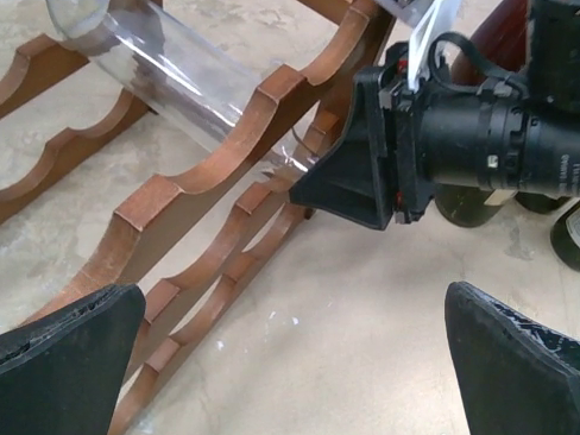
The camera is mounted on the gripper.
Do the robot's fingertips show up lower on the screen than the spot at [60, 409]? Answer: no
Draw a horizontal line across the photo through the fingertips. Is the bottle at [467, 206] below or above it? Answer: above
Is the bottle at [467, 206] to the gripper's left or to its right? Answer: right
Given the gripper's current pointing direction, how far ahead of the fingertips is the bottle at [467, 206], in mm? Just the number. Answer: 285
